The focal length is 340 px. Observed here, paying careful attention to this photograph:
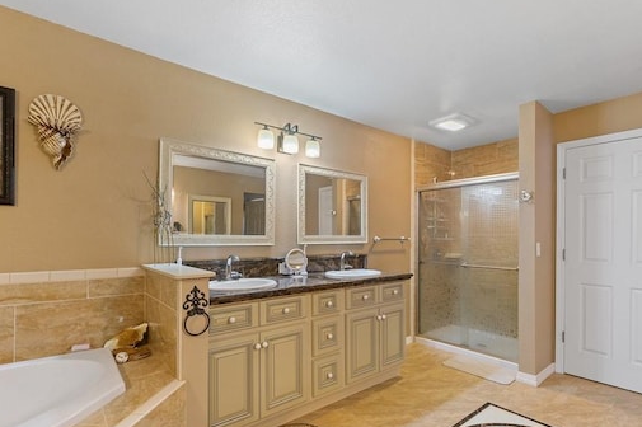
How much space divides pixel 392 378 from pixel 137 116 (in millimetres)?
2684

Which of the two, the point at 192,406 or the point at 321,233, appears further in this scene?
the point at 321,233

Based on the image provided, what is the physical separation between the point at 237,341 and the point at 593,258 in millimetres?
2906

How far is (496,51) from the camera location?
6.92ft

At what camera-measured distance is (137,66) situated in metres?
2.14

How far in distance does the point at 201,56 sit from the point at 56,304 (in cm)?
166

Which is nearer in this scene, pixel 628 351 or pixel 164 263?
pixel 164 263

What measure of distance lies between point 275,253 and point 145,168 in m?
1.09

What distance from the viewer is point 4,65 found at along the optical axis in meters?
1.75

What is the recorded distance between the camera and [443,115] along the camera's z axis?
10.3 feet

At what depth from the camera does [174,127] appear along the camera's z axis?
2.25 metres

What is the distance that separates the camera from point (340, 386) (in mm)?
2297

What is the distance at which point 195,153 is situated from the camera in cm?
231

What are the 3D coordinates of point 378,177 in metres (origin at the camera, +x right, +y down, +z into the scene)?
(0.59, -0.36, 3.54)

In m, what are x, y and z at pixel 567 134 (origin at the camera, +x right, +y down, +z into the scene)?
(2.16, -0.69, 3.00)

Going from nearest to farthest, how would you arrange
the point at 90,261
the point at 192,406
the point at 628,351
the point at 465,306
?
the point at 192,406
the point at 90,261
the point at 628,351
the point at 465,306

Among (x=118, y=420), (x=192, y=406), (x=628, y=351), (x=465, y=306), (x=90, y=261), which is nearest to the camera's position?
(x=118, y=420)

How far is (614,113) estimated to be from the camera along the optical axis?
2.76 meters

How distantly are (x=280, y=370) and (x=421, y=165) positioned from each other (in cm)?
288

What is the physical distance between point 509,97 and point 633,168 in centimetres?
109

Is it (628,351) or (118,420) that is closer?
(118,420)

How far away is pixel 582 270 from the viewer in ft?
9.30

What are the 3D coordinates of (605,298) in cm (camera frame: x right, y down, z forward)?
(232, 69, 271)
